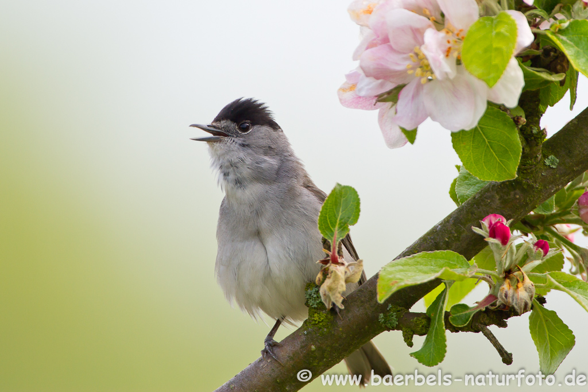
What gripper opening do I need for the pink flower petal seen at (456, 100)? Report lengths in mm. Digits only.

24

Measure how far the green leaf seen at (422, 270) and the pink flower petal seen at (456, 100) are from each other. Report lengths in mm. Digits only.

68

